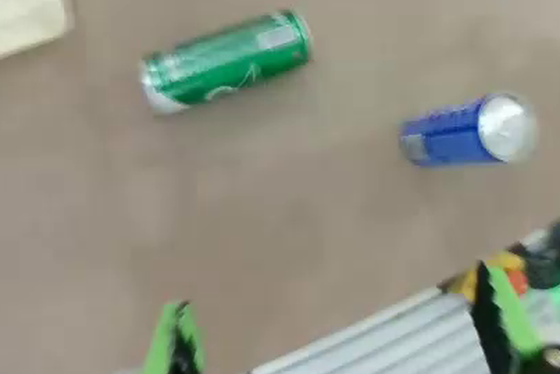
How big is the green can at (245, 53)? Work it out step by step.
Physical size ≈ 13.7 cm
Edge pixels: (144, 90), (307, 31)
Size in pixels = √((307 - 144)² + (90 - 31)²) = 173 px
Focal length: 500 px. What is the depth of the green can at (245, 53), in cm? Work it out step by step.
Depth = focal length · physical size / size in pixels = 500 · 13.7 / 173 = 39.6 cm
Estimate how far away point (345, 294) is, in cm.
44.5
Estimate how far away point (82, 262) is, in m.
0.385
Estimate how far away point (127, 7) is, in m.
0.404
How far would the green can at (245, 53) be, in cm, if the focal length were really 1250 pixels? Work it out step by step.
Depth = focal length · physical size / size in pixels = 1250 · 13.7 / 173 = 99.0 cm
